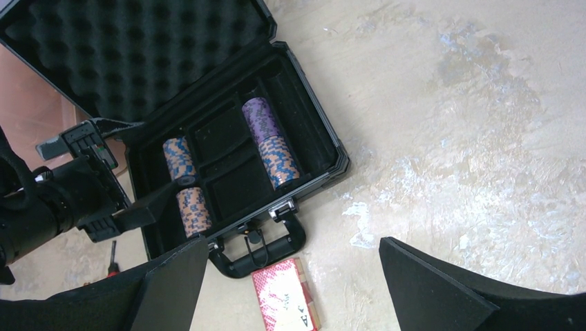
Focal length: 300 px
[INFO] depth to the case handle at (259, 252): 399 mm
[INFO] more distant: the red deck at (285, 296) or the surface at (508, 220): the red deck at (285, 296)
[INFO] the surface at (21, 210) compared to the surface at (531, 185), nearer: the surface at (21, 210)
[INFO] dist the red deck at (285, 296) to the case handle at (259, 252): 65 mm
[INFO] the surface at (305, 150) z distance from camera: 416 mm
